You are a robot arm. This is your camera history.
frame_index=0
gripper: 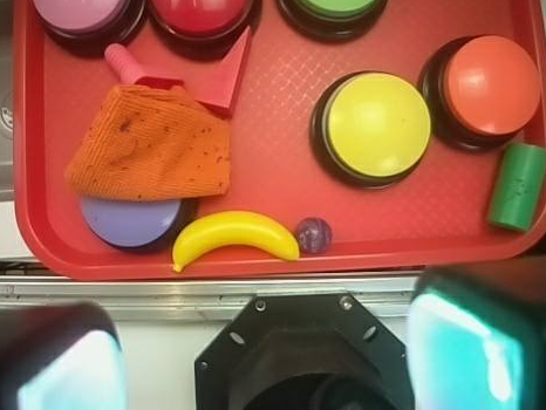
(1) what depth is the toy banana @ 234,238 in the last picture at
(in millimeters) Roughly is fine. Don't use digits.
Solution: two hundred sixty-nine millimetres
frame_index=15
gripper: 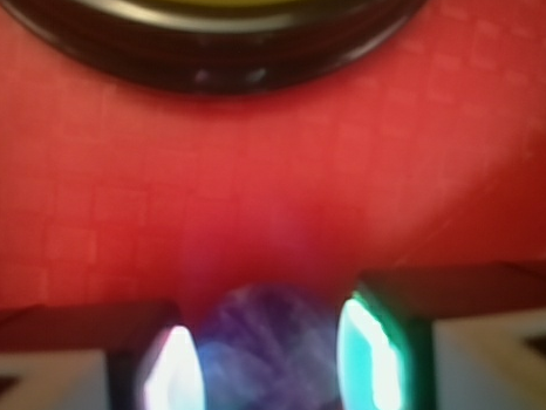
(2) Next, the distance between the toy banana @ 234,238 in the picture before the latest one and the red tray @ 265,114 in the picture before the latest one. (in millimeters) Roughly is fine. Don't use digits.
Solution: ninety-seven millimetres
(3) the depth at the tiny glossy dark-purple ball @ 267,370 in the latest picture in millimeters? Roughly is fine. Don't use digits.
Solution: fifty-seven millimetres
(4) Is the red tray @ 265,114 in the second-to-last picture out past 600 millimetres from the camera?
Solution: no
